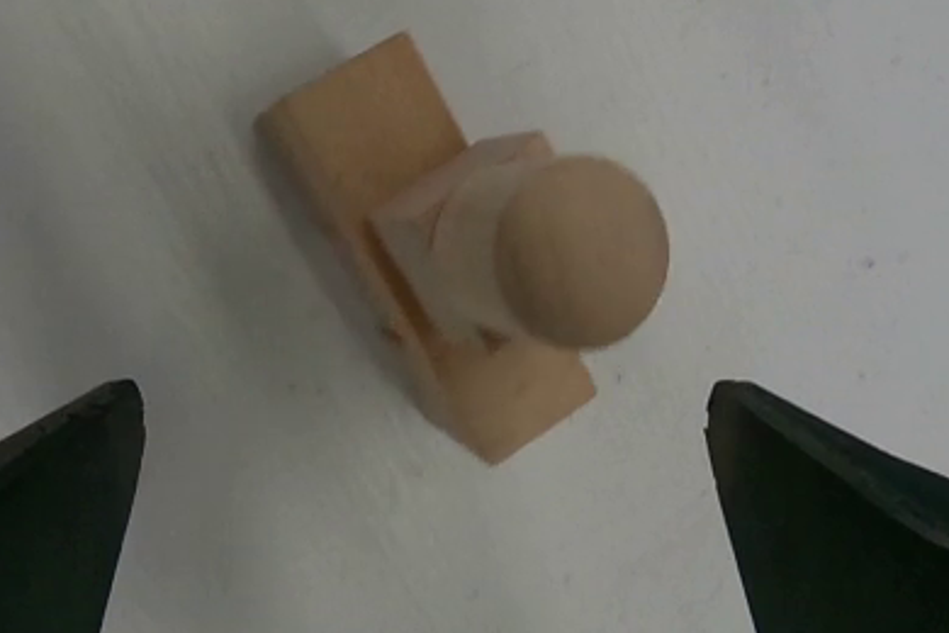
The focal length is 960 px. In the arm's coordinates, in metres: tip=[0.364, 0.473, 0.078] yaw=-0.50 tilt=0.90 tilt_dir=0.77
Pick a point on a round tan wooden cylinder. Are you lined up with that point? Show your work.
Round tan wooden cylinder: at (551, 247)
Going straight down, the gripper lands at: (317, 329)
Gap right in the image: about 0.010 m
Gap up in the image: about 0.020 m
Image right, in the arm's axes = (cos(yaw), sin(yaw)) = (cos(-0.50), sin(-0.50)) = (0.878, -0.479)
Image up, in the arm's axes = (-sin(yaw), cos(yaw)) = (0.479, 0.878)
Move = gap right * image right + gap up * image up = 0.010 * (0.878, -0.479) + 0.020 * (0.479, 0.878) = (0.018, 0.013) m
New position = tip + move = (0.364, 0.473) + (0.018, 0.013) = (0.382, 0.486) m
Length of the move = sqrt(0.018^2 + 0.013^2) = 0.022 m
Lined up (within 0.02 m)? 0.022 >= 0.02, so no
